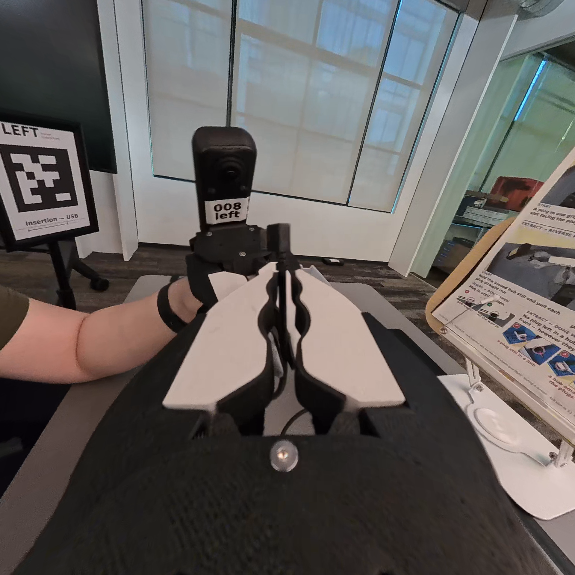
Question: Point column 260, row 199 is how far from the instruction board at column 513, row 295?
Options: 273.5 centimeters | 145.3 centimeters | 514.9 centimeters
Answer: 273.5 centimeters

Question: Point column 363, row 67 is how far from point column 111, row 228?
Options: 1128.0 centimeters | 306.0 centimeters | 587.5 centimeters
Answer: 306.0 centimeters

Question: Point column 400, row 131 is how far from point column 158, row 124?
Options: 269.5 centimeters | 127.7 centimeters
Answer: 269.5 centimeters

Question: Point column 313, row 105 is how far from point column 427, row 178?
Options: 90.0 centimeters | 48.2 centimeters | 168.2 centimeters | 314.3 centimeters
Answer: 168.2 centimeters

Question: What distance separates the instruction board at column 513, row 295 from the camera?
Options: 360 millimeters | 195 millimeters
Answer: 360 millimeters

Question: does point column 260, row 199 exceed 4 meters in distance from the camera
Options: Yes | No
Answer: No

